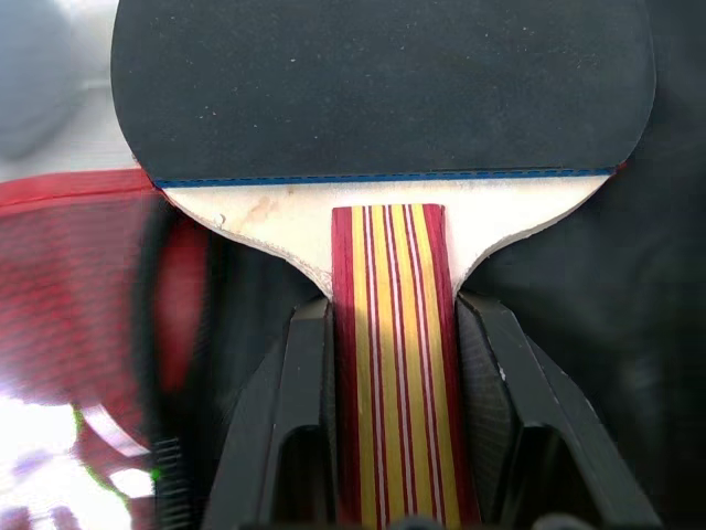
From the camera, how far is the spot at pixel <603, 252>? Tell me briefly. Somewhere near 4.4 in.
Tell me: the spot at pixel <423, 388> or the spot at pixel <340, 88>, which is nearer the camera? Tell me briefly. The spot at pixel <423, 388>, by the look of it.
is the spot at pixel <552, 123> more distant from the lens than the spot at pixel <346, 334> yes
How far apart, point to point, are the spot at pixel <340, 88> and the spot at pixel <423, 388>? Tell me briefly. roughly 2.9 in
